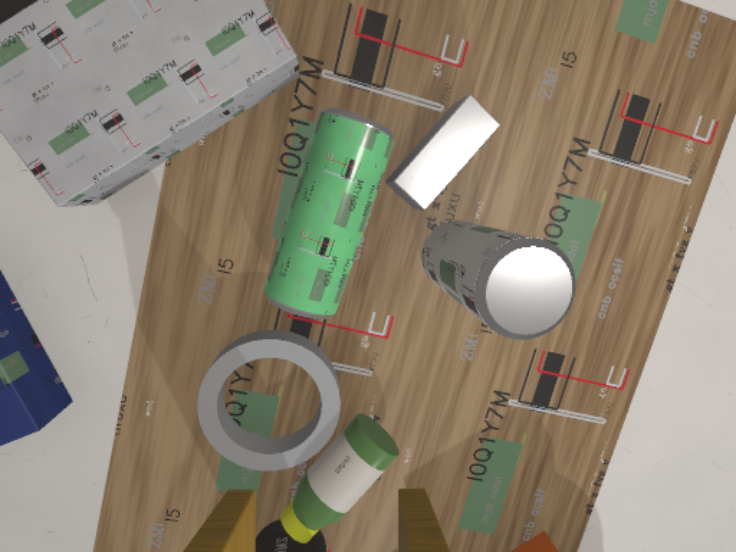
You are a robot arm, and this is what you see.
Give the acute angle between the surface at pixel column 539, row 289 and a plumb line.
90 degrees.
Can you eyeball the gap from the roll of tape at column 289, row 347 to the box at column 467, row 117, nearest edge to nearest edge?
13 cm.
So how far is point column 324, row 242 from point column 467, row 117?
12 cm.
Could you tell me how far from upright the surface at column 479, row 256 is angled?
1 degree.
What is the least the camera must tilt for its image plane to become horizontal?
12 degrees.
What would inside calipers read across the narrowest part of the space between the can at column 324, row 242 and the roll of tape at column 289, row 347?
3 cm.
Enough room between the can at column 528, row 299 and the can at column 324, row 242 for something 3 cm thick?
Yes.
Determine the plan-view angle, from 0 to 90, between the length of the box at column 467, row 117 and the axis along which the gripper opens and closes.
48 degrees.
